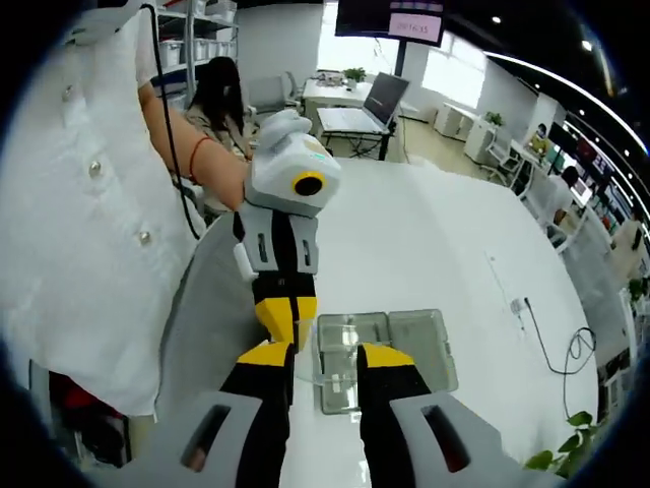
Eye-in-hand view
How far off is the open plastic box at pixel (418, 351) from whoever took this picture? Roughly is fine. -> 32 cm
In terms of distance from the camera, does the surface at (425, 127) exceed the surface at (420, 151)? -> Yep
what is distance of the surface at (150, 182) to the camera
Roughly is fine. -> 16 cm
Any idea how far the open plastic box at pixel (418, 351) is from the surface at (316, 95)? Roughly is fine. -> 231 cm
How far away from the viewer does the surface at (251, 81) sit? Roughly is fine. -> 196 cm
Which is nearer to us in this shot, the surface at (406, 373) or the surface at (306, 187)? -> The surface at (406, 373)
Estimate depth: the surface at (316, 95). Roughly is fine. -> 180 cm
